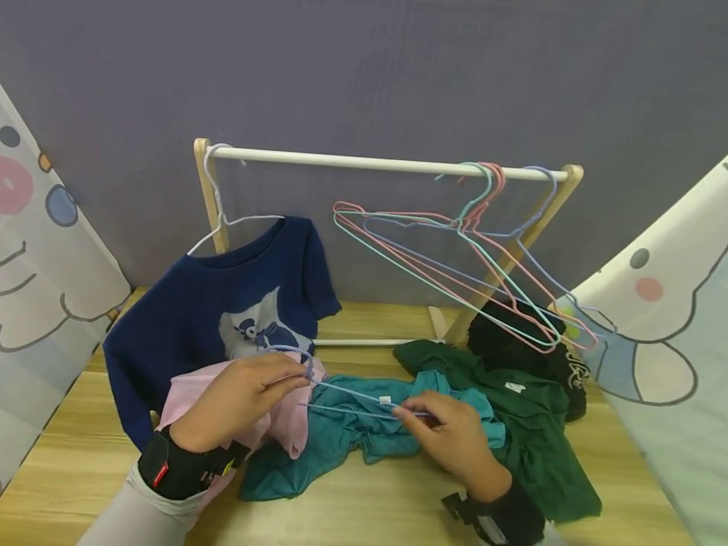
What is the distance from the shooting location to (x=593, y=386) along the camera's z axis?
2.410 feet

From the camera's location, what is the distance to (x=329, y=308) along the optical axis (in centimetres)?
76.8

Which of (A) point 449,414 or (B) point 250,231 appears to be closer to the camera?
(A) point 449,414

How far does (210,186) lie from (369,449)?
0.499 meters

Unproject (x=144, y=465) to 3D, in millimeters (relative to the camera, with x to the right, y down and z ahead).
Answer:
(-216, 211, 314)

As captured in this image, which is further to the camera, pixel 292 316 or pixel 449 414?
pixel 292 316

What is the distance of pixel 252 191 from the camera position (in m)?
0.540

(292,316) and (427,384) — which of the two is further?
(292,316)

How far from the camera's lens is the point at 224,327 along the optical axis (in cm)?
56.2

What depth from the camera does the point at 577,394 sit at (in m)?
0.663

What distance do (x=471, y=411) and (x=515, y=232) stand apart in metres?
0.255

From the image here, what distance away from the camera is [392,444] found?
0.558 metres

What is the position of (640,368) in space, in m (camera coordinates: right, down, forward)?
(0.473, 0.183, 0.657)

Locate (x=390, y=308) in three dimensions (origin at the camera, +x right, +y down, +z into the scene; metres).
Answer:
(0.059, 0.092, 0.818)

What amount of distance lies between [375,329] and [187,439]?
1.614 ft

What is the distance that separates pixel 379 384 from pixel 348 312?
0.676 ft

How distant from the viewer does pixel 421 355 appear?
65.7 cm

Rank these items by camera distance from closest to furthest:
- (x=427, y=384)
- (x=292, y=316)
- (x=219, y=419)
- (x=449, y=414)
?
(x=219, y=419)
(x=449, y=414)
(x=427, y=384)
(x=292, y=316)

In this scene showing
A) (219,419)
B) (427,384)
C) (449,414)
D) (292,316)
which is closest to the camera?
(219,419)

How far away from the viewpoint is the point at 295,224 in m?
0.572

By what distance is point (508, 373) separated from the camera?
0.680m

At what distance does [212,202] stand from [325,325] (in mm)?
422

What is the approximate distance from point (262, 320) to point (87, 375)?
337mm
